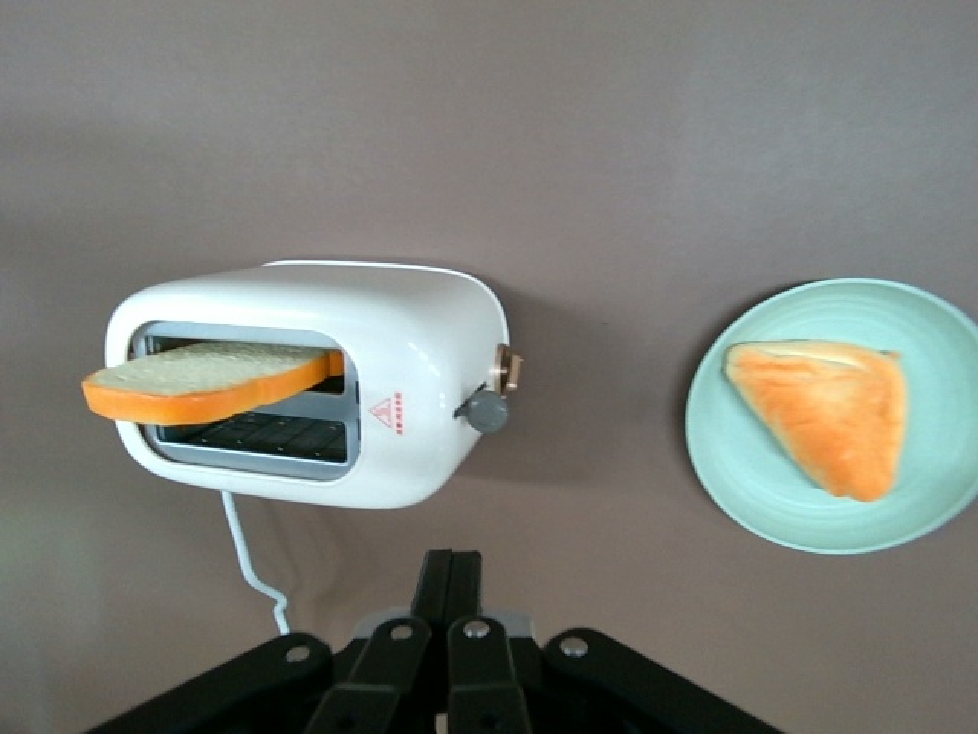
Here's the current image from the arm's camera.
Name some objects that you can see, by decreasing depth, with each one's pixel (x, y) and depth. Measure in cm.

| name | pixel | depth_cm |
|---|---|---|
| light green plate | [735, 459] | 43.3 |
| bread slice | [839, 410] | 37.6 |
| white toaster | [430, 366] | 31.3 |
| bread slice | [211, 381] | 28.8 |

